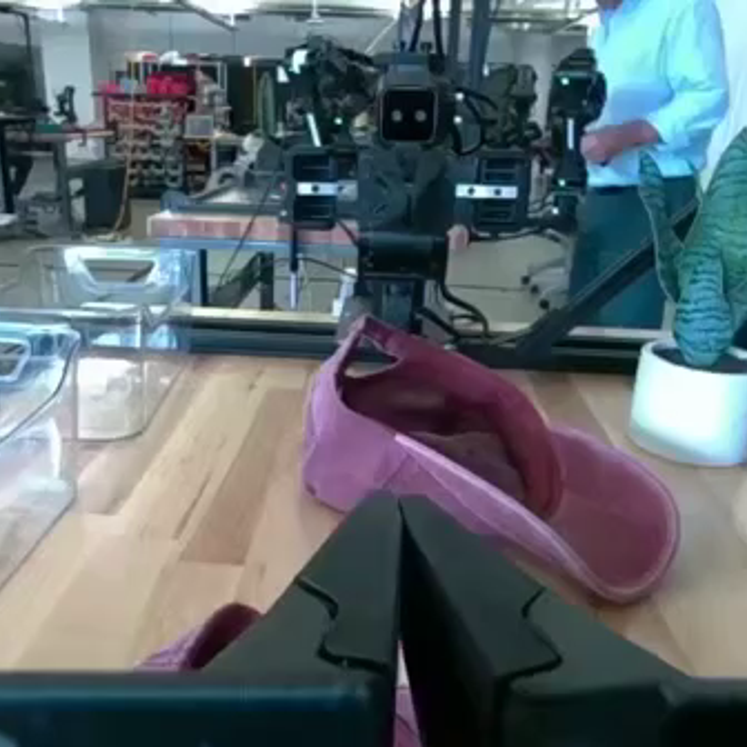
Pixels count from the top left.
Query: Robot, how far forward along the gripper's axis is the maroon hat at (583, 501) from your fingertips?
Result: about 31.2 cm
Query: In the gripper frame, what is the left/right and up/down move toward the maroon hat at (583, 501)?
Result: 14.1 cm right and 15.7 cm down
